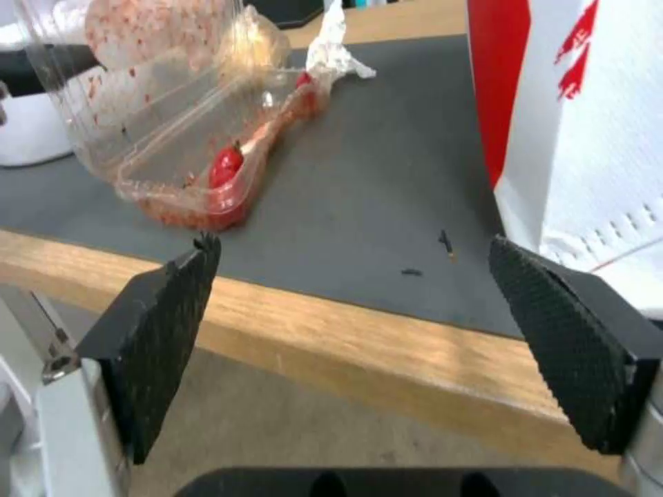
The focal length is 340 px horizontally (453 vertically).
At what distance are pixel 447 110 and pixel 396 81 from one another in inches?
3.39

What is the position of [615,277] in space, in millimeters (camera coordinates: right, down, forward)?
(115, 9, 136)

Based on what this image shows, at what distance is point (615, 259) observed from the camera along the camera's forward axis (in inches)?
5.25

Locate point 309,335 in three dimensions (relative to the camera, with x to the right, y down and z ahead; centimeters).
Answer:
(-1.1, 3.2, 16.9)

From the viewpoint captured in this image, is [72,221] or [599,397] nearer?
[599,397]

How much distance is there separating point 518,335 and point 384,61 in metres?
0.34

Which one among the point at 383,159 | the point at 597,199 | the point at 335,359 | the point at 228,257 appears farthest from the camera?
the point at 383,159

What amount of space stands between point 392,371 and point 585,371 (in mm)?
80

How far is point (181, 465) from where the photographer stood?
3.032 feet

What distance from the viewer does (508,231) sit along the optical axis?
0.16m

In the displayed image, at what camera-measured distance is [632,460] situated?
73mm

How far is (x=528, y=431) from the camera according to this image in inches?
5.41

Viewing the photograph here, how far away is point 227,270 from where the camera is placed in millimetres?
208

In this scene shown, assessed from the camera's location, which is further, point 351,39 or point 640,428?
point 351,39

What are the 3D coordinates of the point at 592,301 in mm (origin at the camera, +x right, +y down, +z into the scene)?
(66, 10, 84)

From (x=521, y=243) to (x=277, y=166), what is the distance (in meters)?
0.19

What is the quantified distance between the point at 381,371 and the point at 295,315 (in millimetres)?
51

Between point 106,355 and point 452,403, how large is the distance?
0.13 m

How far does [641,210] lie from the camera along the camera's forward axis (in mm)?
123

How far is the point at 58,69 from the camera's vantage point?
210mm

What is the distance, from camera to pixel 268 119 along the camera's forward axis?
1.102 feet

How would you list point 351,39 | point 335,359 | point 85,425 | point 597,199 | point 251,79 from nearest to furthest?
point 85,425, point 597,199, point 335,359, point 251,79, point 351,39

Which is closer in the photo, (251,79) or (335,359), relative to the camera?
(335,359)
